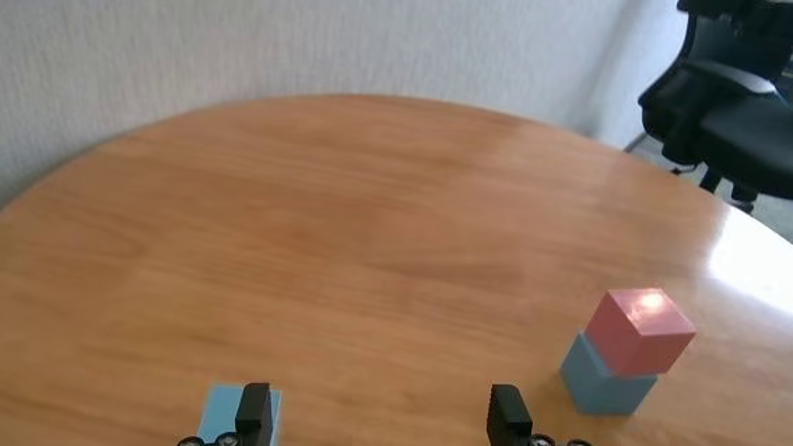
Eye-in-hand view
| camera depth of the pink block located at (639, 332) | 243 mm |
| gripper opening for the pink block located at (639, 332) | 42 mm |
